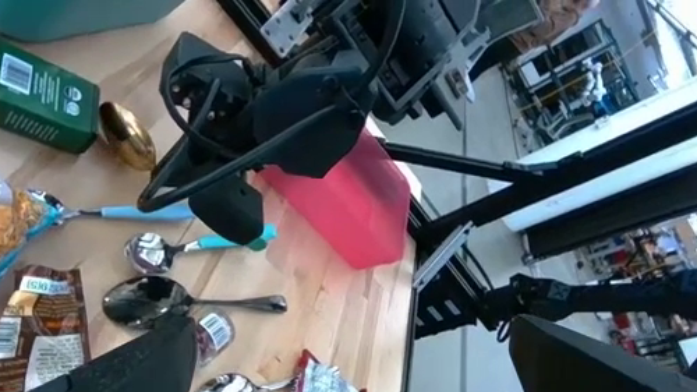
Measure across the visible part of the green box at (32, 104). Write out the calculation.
Real size ≈ 6.1 cm
Edges: (22, 135), (48, 62)
Size in the image = √((48 - 22)² + (135 - 62)²) = 77 px
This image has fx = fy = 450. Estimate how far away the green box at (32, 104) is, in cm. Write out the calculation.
Depth = focal length × real size / size in the image = 450 × 6.1 / 77 = 35.6 cm
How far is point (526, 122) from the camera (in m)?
5.009
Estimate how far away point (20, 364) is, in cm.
27.4
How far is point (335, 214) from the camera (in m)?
0.571
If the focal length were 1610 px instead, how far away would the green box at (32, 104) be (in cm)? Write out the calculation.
Depth = focal length × real size / size in the image = 1610 × 6.1 / 77 = 127.5 cm
